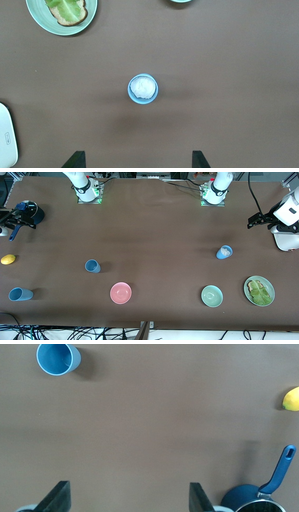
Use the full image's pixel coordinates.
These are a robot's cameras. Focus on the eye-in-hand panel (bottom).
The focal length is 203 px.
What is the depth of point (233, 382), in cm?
56.0
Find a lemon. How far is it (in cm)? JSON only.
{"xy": [297, 398], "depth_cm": 52.4}
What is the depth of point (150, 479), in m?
0.634
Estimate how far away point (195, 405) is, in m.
0.575
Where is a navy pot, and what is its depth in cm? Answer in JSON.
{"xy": [256, 504], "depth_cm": 55.8}
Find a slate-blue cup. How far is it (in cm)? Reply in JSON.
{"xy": [58, 356], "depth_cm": 51.4}
